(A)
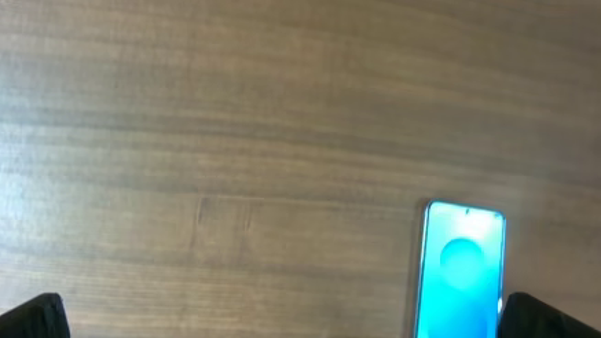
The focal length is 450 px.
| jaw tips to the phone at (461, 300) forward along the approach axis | 19.5 cm. |
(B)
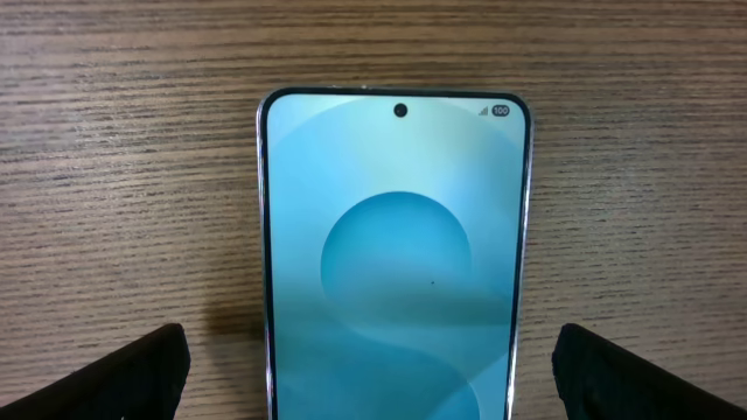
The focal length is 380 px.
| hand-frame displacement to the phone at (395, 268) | 0.7 cm to the right, 1.3 cm up, 1.5 cm forward. |
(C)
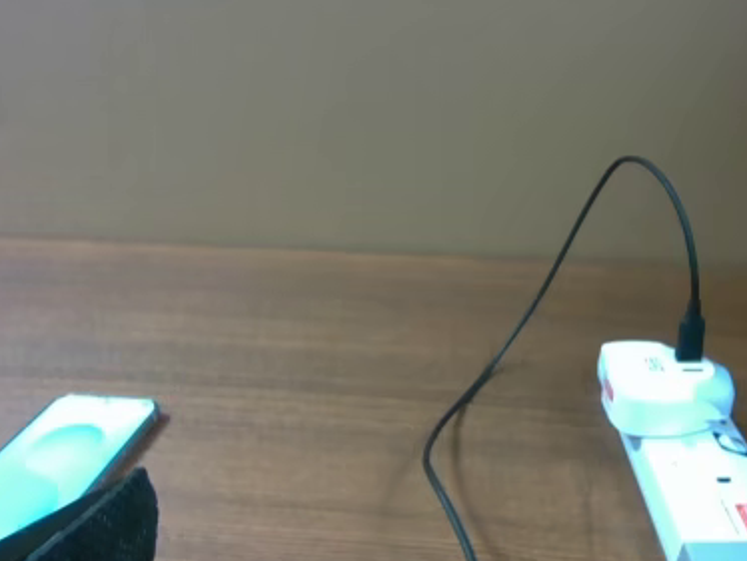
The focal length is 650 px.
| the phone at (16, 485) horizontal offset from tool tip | 23.8 cm to the left. |
